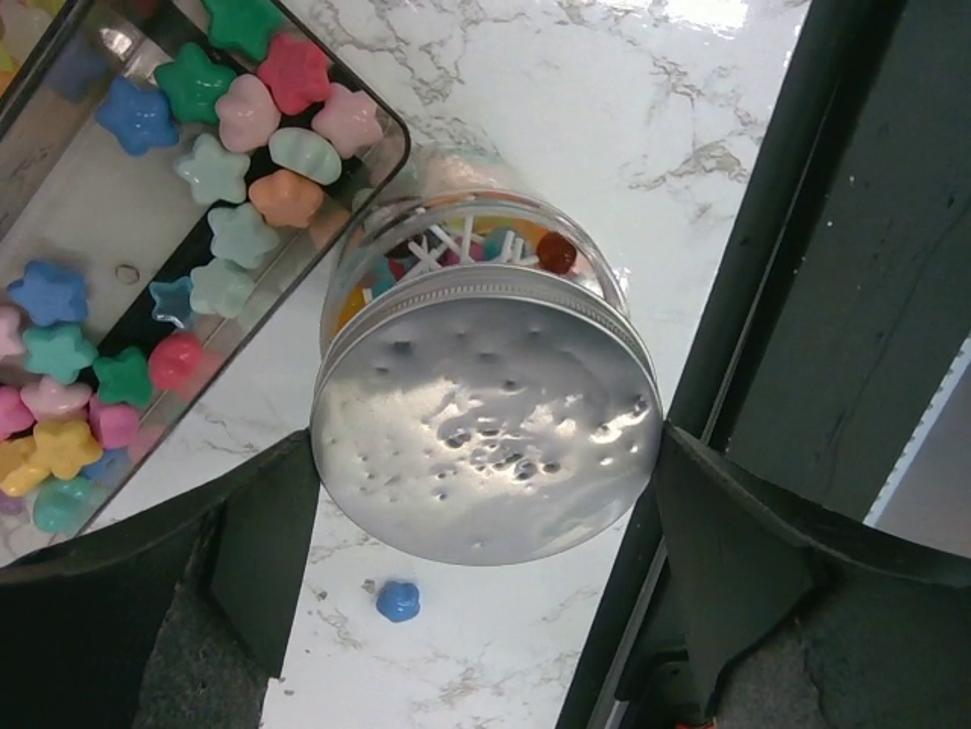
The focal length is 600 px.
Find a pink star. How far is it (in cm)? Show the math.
Location: (345, 120)
Edge pixels: (328, 139), (369, 98)
Apparent size = √((369 - 328)² + (139 - 98)²) = 58 px
Actual size ≈ 2.0 cm
Distance = focal length · actual size / apparent size = 600 · 2.0 / 58 = 20.7 cm
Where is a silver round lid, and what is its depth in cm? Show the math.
Location: (487, 416)
Edge pixels: (318, 393), (659, 438)
Apparent size = √((659 - 318)² + (438 - 393)²) = 344 px
Actual size ≈ 7.8 cm
Distance = focal length · actual size / apparent size = 600 · 7.8 / 344 = 13.6 cm
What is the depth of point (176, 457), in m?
0.264
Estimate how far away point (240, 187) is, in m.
0.204
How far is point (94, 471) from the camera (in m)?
0.236
